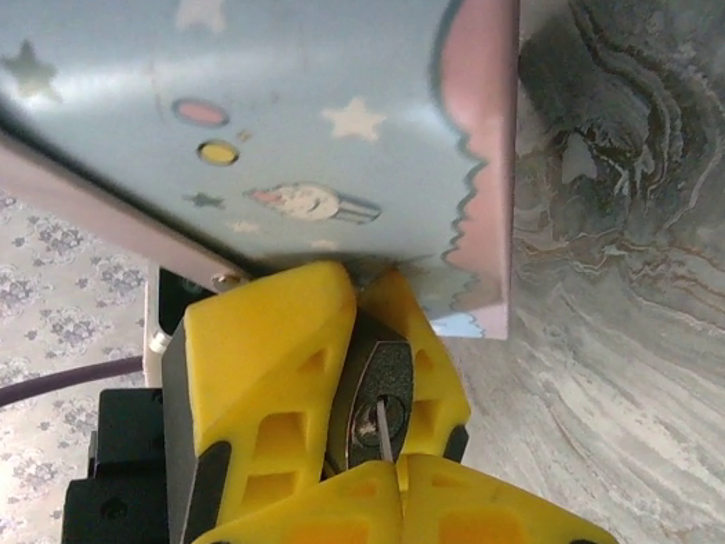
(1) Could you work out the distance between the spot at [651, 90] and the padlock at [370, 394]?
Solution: ~12.1 cm
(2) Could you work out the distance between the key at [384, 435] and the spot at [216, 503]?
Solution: ~3.4 cm
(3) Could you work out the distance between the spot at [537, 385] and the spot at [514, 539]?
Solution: ~18.2 cm
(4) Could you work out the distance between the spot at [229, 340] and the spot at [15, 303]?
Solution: ~70.6 cm
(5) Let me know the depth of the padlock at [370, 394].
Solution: ~10.4 cm
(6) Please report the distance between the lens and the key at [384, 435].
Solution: ~10.5 cm
